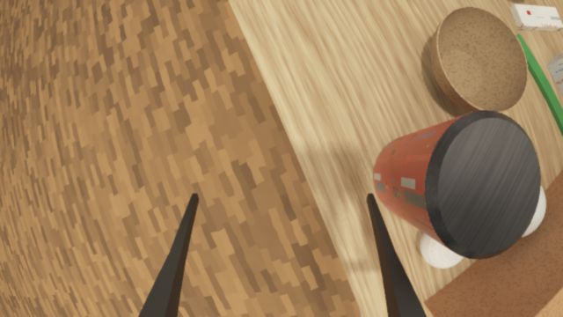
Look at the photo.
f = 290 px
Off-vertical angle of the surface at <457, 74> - 90°
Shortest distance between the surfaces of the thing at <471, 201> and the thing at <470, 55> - 2.8 centimeters
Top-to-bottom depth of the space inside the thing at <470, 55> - 4.4 centimeters
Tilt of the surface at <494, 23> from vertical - 6°
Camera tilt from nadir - 7°
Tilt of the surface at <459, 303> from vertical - 0°
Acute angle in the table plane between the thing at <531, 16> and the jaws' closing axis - 10°
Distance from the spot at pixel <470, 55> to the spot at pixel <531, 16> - 10.5 centimeters
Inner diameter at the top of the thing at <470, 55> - 8.4 centimeters
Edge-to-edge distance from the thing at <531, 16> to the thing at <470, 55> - 6.3 centimeters
